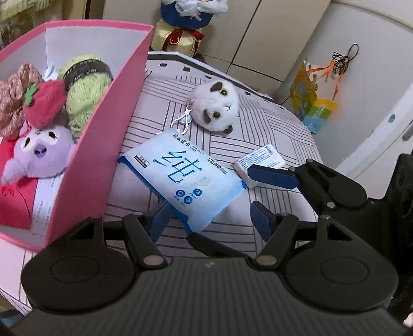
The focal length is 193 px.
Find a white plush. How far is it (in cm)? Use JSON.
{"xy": [215, 109], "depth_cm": 24.8}
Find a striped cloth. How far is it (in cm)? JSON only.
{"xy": [279, 124], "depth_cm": 38.8}
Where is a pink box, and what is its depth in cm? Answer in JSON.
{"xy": [111, 124], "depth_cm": 14.3}
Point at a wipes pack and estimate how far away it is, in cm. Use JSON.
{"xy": [183, 178], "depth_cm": 18.7}
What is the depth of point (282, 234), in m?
0.077
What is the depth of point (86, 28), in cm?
19.6
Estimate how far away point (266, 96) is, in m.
0.529
